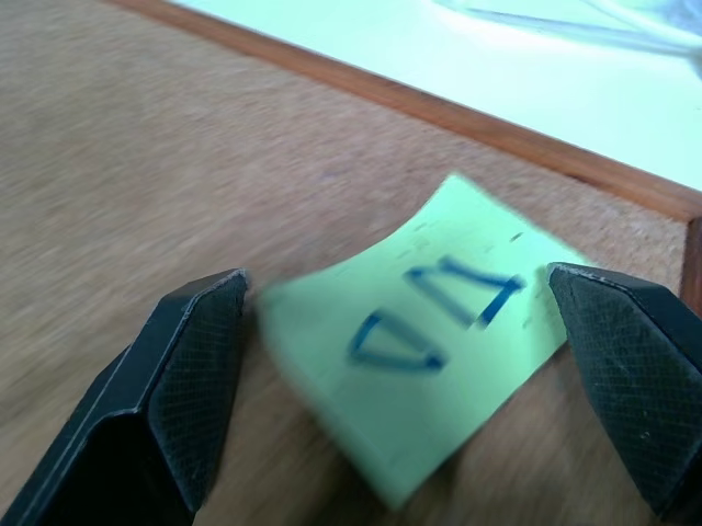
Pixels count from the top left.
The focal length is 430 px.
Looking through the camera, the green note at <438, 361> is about 3.8in away.
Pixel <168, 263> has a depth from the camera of 4.3in.
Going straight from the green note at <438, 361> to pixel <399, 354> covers 0.3in.
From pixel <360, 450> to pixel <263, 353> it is 1.2in.
